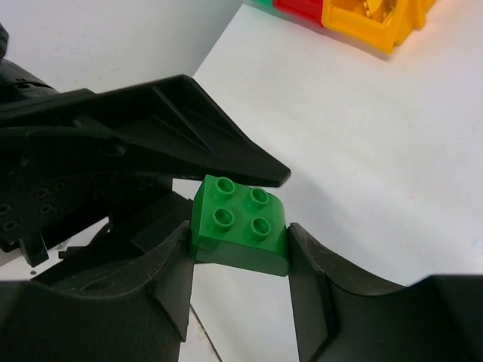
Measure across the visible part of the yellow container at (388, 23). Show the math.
Physical size ≈ 12.5 cm
Opposite edges: (324, 26), (423, 26)
Size in pixels = 423 − 324 = 99 px
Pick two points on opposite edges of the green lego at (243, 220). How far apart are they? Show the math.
Physical size ≈ 3.5 cm
Opposite edges: (235, 266), (250, 187)
Size in pixels = √((250 − 235)² + (266 − 187)²) = 80 px
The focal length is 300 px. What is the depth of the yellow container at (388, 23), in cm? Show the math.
Depth = focal length × physical size / size in pixels = 300 × 12.5 / 99 = 37.9 cm
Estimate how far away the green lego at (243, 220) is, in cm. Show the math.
Depth = focal length × physical size / size in pixels = 300 × 3.5 / 80 = 13.1 cm
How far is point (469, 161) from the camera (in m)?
0.307
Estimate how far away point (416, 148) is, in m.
0.340
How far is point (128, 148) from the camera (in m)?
0.123
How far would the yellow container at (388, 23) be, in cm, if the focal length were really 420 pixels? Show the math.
Depth = focal length × physical size / size in pixels = 420 × 12.5 / 99 = 53.0 cm
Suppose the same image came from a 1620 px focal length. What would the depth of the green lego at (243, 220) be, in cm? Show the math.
Depth = focal length × physical size / size in pixels = 1620 × 3.5 / 80 = 70.9 cm
